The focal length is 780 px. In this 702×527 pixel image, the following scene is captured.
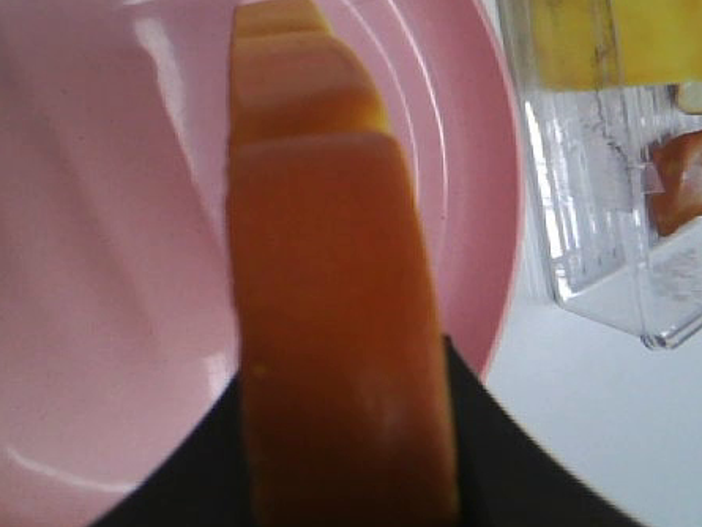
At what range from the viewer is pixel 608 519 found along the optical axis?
74 millimetres

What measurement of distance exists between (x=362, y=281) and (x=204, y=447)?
0.095 ft

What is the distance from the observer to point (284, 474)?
0.072 m

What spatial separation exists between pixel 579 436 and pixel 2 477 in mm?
243

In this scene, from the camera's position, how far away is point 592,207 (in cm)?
29.4

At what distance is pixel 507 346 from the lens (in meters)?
0.318

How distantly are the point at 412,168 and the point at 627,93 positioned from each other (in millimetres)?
77

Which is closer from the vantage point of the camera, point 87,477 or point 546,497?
point 546,497

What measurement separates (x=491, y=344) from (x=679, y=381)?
0.175 metres

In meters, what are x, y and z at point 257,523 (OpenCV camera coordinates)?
(-0.009, 0.024, 0.075)

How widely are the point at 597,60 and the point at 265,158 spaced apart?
0.716ft

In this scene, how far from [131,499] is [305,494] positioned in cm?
1.8

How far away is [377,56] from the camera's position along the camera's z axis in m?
0.249

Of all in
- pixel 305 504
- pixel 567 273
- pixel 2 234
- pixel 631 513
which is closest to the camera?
pixel 305 504

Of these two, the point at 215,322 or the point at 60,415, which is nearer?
the point at 60,415

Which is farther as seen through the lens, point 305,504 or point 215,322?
point 215,322

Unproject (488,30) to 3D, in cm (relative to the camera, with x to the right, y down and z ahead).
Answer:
(4.5, -7.5, 24.7)

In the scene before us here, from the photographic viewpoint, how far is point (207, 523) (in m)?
0.073

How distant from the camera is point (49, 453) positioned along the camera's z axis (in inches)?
8.01

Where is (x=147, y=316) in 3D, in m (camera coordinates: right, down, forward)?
(-0.056, 0.014, 0.217)

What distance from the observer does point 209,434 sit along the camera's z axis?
0.296ft

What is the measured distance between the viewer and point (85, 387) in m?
0.209

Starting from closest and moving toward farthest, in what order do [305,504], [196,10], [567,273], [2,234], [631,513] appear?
[305,504]
[2,234]
[196,10]
[567,273]
[631,513]
